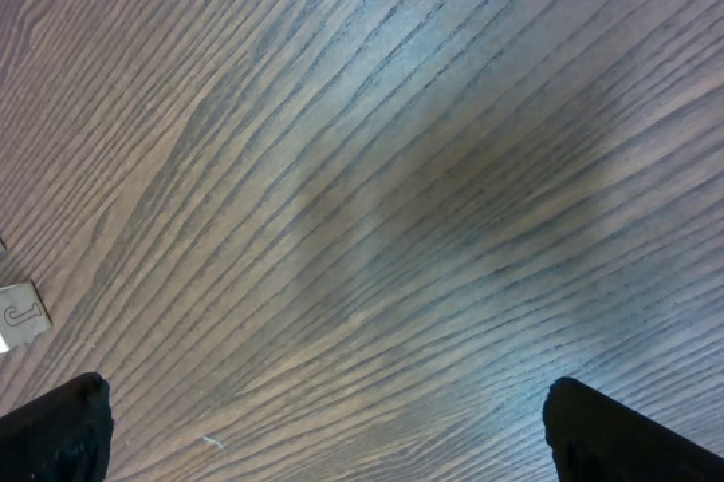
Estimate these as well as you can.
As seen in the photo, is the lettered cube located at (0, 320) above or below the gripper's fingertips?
The lettered cube located at (0, 320) appears above the gripper's fingertips in the photo.
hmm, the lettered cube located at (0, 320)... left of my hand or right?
Left, I think.
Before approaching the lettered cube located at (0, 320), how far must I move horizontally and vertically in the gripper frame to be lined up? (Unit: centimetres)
The gripper should go 18.4 cm left and 6.6 cm down.
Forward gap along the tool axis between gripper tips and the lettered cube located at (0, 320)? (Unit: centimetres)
Looks like 12.1 cm.
